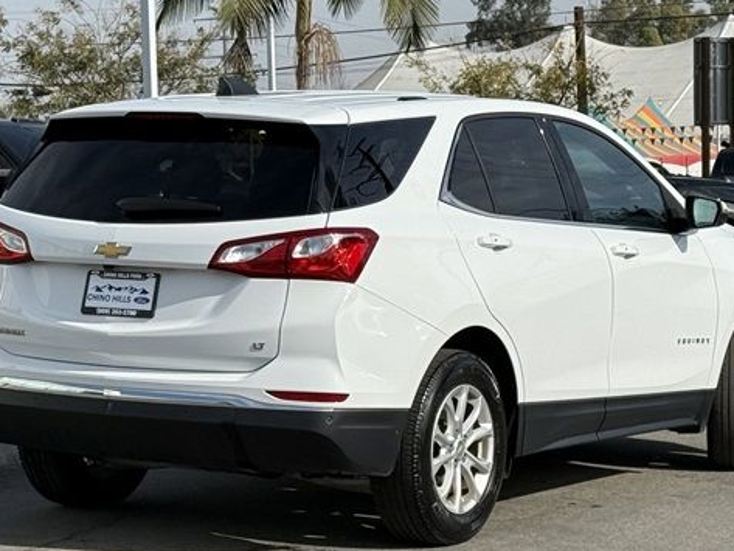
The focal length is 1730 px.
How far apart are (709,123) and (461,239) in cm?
1976

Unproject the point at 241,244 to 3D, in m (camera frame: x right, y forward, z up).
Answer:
(-0.47, 6.42, 0.12)

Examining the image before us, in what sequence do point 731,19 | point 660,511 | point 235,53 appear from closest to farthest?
1. point 660,511
2. point 235,53
3. point 731,19

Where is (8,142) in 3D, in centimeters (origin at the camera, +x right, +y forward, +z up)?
(-305, 1470, 113)

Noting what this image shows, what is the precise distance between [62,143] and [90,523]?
1640 mm

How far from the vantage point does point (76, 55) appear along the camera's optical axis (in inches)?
1298

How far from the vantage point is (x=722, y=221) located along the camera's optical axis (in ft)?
29.0

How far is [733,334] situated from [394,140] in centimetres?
262

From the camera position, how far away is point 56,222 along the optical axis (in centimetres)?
684

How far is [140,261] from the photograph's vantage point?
6.57 meters

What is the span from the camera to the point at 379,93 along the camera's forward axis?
7729 millimetres

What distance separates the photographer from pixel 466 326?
6.85m

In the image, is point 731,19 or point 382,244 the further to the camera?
point 731,19

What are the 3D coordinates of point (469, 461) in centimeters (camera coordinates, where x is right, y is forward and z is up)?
(41, 699, -75)

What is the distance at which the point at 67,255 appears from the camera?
22.1 feet

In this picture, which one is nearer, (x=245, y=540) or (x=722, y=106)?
(x=245, y=540)

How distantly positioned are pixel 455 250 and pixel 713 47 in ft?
64.7

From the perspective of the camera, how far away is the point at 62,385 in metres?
6.69

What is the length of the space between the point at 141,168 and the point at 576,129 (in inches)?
89.2

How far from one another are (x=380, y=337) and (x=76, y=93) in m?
27.2

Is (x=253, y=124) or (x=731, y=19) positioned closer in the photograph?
(x=253, y=124)

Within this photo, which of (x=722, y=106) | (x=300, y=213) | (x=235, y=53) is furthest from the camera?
(x=722, y=106)

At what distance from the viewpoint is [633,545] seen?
7.02 m
